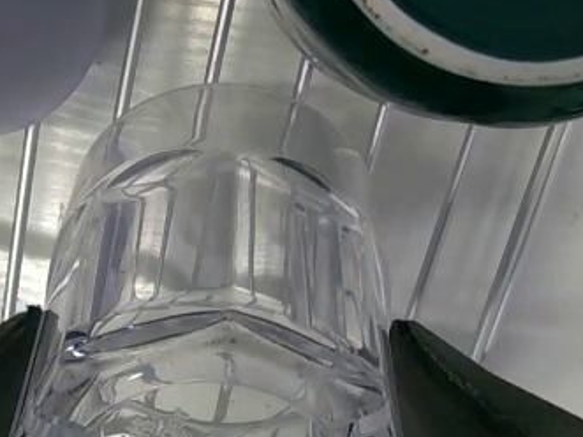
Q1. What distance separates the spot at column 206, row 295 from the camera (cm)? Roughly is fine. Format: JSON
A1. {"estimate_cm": 11}

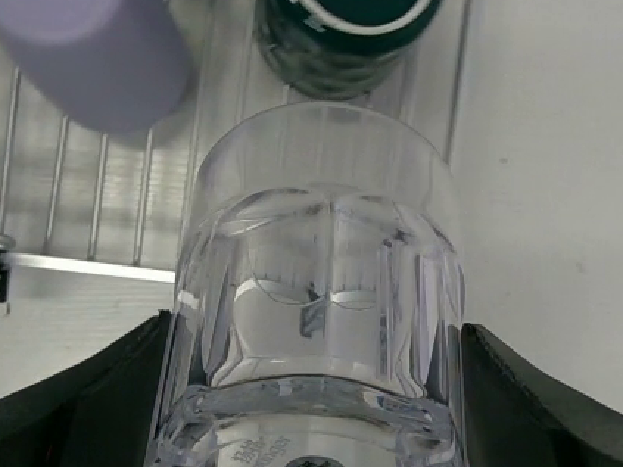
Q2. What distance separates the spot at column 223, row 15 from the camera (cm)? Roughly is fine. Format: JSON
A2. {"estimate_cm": 37}

